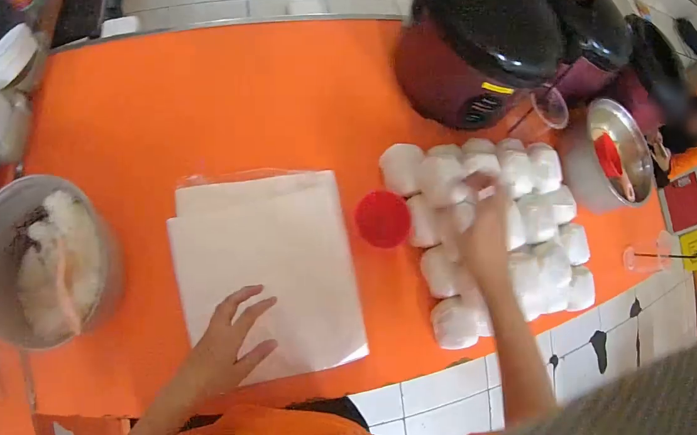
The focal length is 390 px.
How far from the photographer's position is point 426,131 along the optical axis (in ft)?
2.319

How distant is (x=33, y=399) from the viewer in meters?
0.416

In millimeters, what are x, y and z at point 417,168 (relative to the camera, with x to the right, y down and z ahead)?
(111, -76, 608)

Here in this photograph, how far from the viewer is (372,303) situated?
0.580m

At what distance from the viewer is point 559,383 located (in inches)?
61.57

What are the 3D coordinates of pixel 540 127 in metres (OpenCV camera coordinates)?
(0.399, -0.175, 0.709)

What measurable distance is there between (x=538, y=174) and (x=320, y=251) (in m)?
0.400

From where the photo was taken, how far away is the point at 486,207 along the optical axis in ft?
1.463

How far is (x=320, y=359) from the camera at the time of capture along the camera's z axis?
55.0 centimetres

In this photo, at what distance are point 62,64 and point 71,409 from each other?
60.1 centimetres

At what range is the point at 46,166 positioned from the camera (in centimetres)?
51.2

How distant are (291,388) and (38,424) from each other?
447mm

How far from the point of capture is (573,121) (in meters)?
0.702

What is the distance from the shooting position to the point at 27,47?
1.447 ft

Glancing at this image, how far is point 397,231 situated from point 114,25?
669mm

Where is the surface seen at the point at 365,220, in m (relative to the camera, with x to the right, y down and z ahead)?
(0.026, 0.005, 0.575)

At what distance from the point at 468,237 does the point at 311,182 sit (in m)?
0.269
